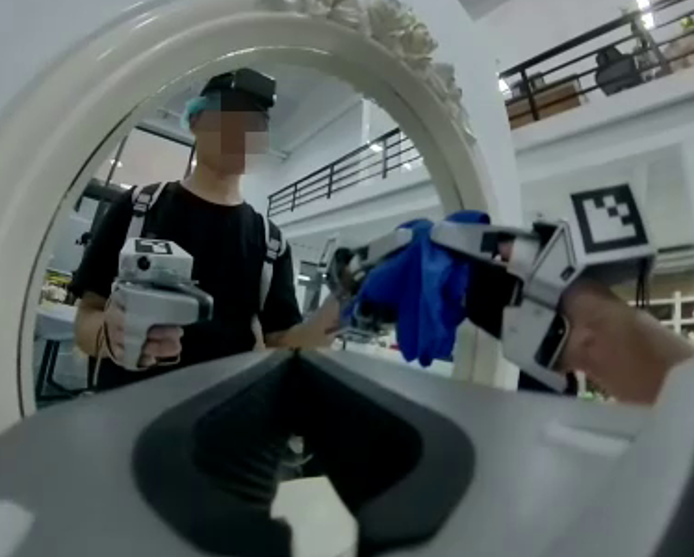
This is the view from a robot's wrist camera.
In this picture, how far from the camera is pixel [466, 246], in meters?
About 0.252 meters from the camera.
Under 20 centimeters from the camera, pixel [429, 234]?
No
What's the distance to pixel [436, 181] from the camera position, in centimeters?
Roughly 33.2 centimeters from the viewpoint.
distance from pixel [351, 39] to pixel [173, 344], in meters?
About 0.391 meters.
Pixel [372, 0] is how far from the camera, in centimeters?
The depth is 18.0 centimeters.
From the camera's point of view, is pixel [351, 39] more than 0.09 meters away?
Yes
